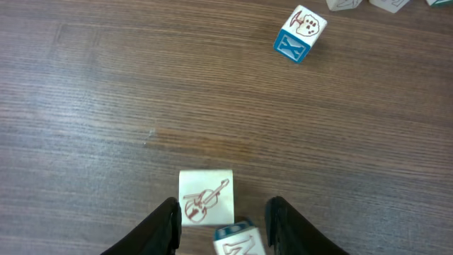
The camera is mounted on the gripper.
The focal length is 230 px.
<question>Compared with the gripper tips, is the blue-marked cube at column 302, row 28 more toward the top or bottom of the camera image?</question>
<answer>The blue-marked cube at column 302, row 28 is closer to the top edge than the gripper tips.</answer>
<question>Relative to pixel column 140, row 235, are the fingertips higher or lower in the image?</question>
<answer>The fingertips are higher in the image.</answer>
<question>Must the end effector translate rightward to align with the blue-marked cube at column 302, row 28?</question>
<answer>Yes.</answer>
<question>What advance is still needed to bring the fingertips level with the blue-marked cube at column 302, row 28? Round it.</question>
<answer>It's 14 centimetres.</answer>
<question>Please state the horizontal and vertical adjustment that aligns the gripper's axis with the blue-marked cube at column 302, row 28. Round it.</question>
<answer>Move 6 centimetres right and 6 centimetres up.</answer>
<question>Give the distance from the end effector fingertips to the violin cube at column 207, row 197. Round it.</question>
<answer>It's 3 centimetres.</answer>
